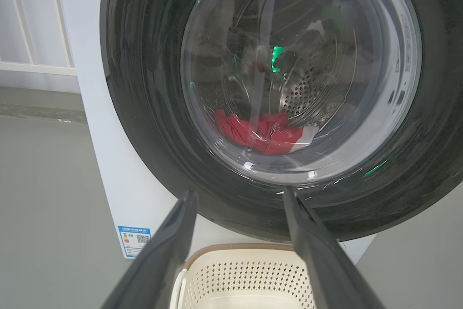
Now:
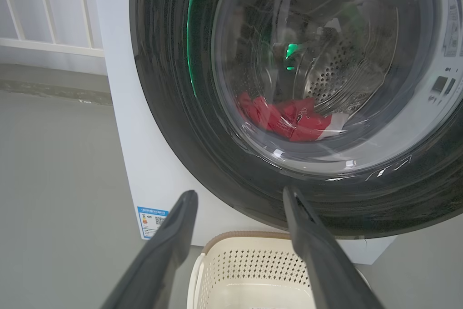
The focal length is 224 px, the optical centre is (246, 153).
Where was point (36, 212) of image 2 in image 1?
[14, 237]
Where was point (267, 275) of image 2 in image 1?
[252, 285]
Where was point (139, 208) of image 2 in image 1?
[120, 227]
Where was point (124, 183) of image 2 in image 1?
[105, 202]
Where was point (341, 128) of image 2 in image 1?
[311, 140]
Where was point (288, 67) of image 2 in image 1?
[260, 83]
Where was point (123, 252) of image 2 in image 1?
[106, 273]
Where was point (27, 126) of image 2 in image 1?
[4, 149]
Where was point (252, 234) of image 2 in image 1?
[235, 246]
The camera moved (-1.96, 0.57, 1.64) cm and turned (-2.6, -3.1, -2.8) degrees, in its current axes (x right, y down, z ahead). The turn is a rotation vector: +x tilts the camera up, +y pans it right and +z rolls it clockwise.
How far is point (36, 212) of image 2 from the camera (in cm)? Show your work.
Match in image 1: (14, 237)
Lens distortion: too large to triangulate
Estimated depth ≈ 50.9 cm
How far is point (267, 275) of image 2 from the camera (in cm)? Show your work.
Match in image 1: (252, 285)
Lens distortion: small
With the camera's turn undone = (252, 285) rotated by (2.6, 3.1, 2.8) degrees = (258, 272)
Parallax in x = 258 - 267 = -9 px, too small to triangulate
Estimated depth ≈ 46.8 cm
